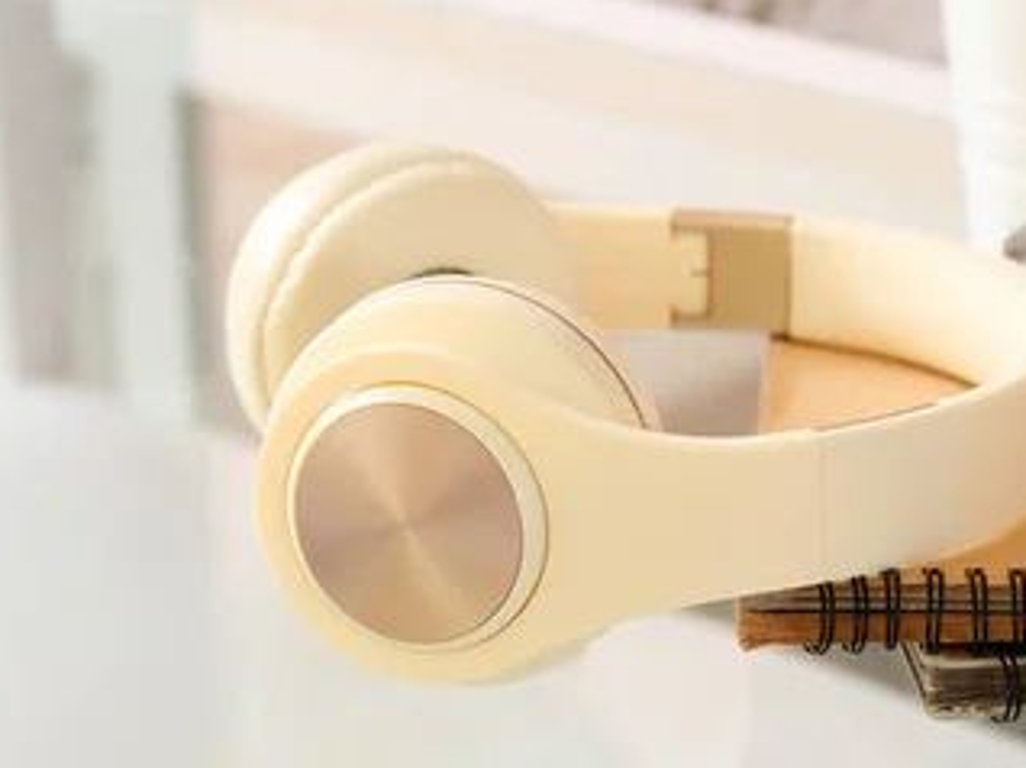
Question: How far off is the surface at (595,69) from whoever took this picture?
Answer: ~121.3 cm

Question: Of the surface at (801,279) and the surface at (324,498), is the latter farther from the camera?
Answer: No

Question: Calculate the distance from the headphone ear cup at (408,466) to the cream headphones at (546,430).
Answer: ~2.9 cm

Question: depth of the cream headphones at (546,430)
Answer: ~72.2 cm

